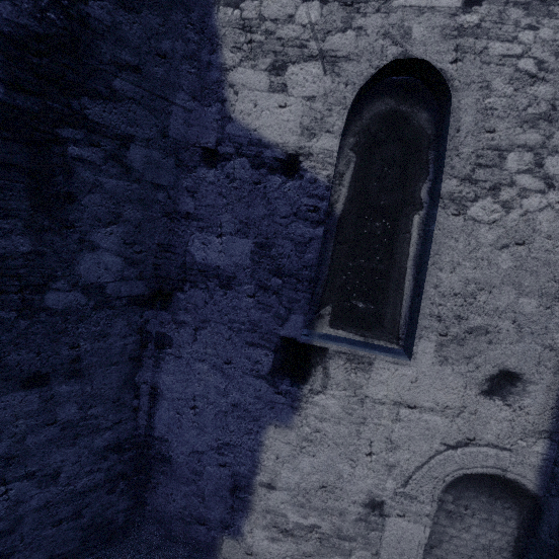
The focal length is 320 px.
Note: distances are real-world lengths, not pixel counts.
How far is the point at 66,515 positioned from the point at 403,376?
136 inches

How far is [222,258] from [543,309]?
2863 mm

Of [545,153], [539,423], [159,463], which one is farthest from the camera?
[159,463]

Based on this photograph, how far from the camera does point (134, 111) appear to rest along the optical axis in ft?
8.95

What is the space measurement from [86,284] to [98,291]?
0.12 m

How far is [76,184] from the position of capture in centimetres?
260

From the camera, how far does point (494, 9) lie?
2569mm

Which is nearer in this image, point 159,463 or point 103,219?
point 103,219

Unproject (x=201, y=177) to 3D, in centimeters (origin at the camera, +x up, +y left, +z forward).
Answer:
(99, 76, 309)

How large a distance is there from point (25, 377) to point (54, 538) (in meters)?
1.68

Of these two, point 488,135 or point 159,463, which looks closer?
point 488,135

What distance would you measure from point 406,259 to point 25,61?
347cm

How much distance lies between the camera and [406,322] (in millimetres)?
3286

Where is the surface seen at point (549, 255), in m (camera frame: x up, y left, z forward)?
(0.20, -2.26, 2.72)

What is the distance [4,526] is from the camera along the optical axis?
282cm

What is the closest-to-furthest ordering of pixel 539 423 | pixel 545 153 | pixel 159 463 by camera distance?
1. pixel 545 153
2. pixel 539 423
3. pixel 159 463

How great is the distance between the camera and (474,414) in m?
2.96

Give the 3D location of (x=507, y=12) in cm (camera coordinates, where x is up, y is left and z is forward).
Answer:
(217, -185, 256)

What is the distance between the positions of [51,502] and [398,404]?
3320 millimetres

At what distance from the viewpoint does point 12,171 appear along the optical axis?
2.32 meters

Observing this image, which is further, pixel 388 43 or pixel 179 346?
pixel 179 346

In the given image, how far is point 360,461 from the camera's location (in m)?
3.17

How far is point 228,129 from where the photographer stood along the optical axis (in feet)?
9.84
